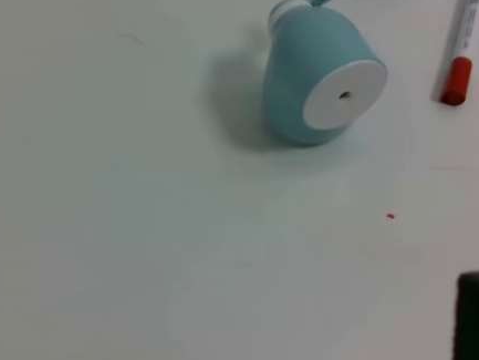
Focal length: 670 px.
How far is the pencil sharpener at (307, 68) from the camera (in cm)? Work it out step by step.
True size ≈ 7.0 cm
Opposite edges: (264, 86), (367, 44)
Apparent size = √((367 - 264)² + (86 - 44)²) = 111 px
Depth = focal length · true size / apparent size = 670 · 7.0 / 111 = 42.3 cm
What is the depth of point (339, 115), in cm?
42.0
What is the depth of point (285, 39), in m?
0.411
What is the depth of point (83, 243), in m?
0.408
